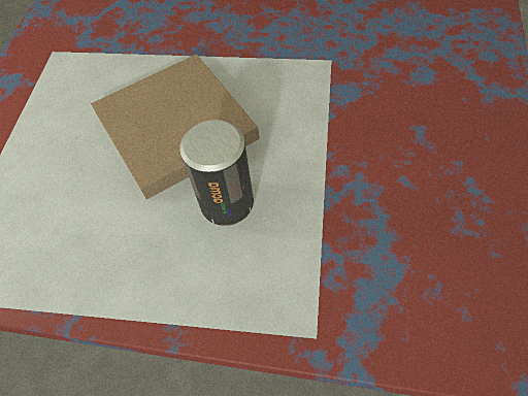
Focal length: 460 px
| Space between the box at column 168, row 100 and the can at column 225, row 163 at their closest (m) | 0.030 |
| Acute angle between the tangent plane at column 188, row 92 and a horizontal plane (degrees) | 0 |
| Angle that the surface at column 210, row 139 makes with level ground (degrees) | 0 |
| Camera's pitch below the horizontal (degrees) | 58 |
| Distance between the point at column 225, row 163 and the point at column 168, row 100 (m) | 0.225 |
